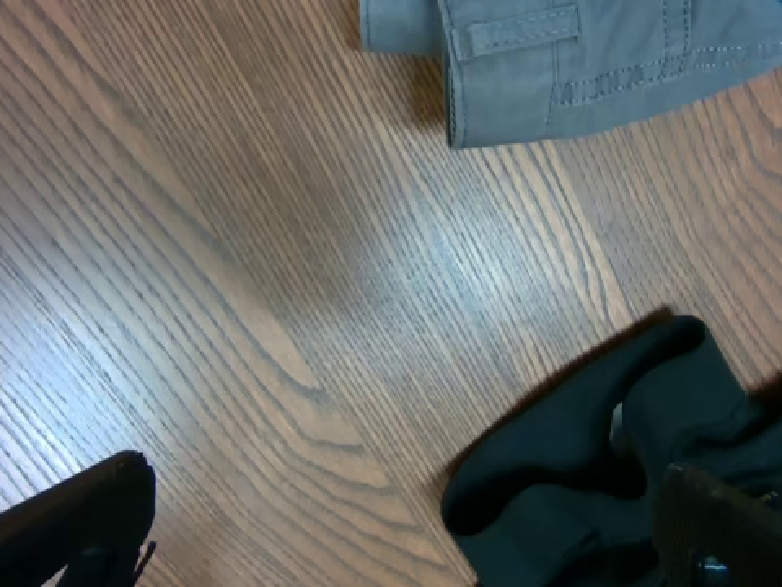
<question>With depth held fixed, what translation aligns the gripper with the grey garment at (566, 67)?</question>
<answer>Go 5.7 cm right and 6.2 cm up.</answer>
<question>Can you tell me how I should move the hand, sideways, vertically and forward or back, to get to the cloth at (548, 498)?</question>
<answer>The move is 7.5 cm right, 14.9 cm down and 13.5 cm forward.</answer>
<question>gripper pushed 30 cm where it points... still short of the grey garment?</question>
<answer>no</answer>
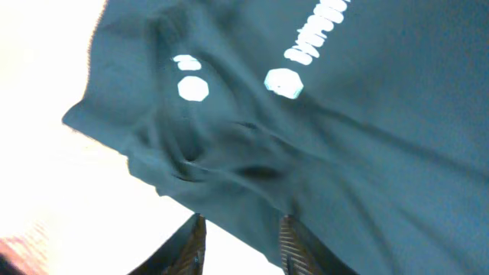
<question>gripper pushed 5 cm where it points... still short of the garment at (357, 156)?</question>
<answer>yes</answer>
